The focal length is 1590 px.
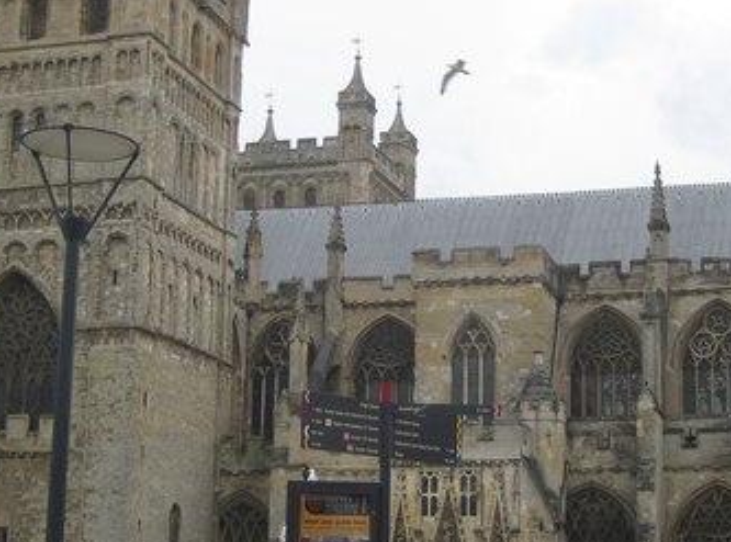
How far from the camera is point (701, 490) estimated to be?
4232 centimetres

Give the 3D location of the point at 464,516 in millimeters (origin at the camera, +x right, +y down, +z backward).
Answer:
(2518, 6275, -40296)

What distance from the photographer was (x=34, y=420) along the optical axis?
44586mm

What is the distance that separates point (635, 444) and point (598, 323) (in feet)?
17.3

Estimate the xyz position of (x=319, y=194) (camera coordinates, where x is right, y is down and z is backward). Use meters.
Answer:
(-1.96, -3.28, -68.14)

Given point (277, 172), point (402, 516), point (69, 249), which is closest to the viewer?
point (69, 249)

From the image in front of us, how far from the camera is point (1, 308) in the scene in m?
45.8

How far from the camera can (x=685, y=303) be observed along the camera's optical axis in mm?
46163

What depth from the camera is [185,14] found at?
4837cm

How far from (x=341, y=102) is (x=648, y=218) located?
71.4 feet

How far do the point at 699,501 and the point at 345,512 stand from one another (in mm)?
26379

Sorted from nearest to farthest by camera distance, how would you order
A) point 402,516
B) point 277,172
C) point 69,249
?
point 69,249 < point 402,516 < point 277,172

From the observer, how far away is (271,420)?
164 feet

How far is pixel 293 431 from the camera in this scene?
4380 centimetres

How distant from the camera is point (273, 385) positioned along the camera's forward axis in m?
50.3

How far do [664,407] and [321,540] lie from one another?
2868 centimetres

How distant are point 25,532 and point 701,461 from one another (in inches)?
724

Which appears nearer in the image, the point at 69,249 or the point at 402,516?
the point at 69,249

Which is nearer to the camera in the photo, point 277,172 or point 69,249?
point 69,249

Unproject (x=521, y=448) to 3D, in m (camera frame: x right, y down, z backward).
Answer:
(3.99, 4.56, -40.40)

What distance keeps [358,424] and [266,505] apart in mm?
27064

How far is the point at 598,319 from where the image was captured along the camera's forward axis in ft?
155

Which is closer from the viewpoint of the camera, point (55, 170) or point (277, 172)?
point (55, 170)
